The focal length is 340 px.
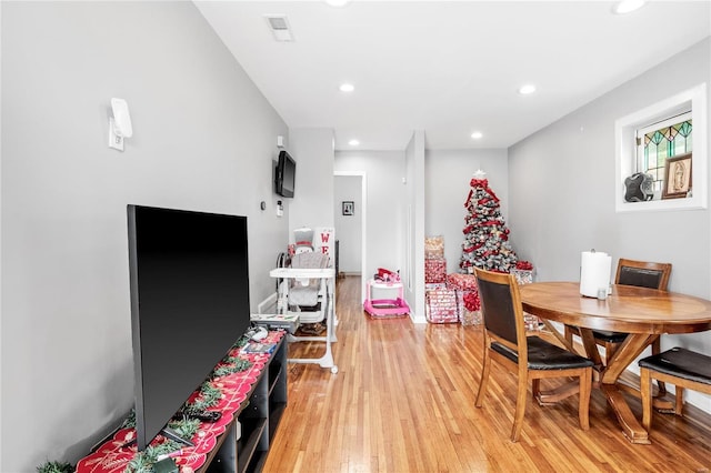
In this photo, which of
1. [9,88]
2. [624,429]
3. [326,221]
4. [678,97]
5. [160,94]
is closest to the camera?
[9,88]

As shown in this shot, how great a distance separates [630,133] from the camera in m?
3.14

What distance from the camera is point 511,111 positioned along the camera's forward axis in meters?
3.87

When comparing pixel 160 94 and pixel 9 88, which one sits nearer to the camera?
pixel 9 88

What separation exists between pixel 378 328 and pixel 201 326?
3.29 m

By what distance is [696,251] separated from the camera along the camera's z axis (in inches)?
97.1

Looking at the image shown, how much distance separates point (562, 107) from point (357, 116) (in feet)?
7.47

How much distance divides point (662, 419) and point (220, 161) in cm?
350

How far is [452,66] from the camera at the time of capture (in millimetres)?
2750

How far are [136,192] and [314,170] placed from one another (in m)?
3.12

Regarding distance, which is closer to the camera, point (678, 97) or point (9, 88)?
point (9, 88)

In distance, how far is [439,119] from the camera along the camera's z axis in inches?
163

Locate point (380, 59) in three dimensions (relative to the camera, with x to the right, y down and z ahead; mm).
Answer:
(194, -1372, 2631)

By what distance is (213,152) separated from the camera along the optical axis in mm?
2242

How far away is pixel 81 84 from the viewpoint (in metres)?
1.17

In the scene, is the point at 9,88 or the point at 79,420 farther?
the point at 79,420

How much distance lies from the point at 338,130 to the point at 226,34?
2.35m

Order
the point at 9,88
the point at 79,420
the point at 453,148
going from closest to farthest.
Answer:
the point at 9,88 < the point at 79,420 < the point at 453,148

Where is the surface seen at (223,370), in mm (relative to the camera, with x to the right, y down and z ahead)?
(-651, 662, 1679)

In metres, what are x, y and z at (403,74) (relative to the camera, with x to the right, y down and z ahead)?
(0.41, -1.38, 2.90)

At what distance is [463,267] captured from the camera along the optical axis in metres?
5.30

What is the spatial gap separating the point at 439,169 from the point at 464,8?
12.3 feet

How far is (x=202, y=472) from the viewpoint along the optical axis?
3.37 ft
